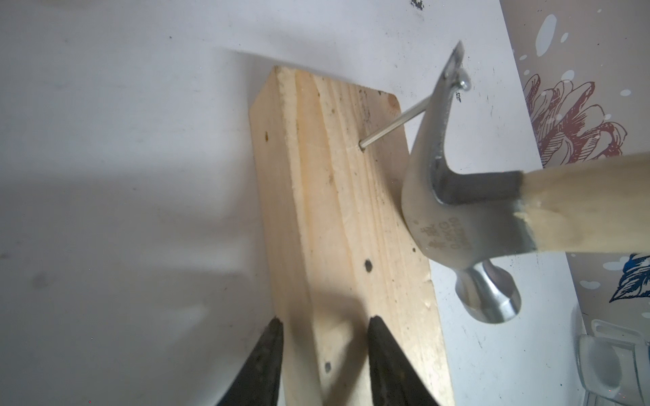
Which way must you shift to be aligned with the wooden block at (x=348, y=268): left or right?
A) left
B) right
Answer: B
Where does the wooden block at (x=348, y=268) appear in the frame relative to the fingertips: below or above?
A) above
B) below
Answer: A
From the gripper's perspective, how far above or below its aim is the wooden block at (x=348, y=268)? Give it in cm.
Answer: Up: 2.0 cm.
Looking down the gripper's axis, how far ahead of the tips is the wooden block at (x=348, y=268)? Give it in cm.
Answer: 1.1 cm.
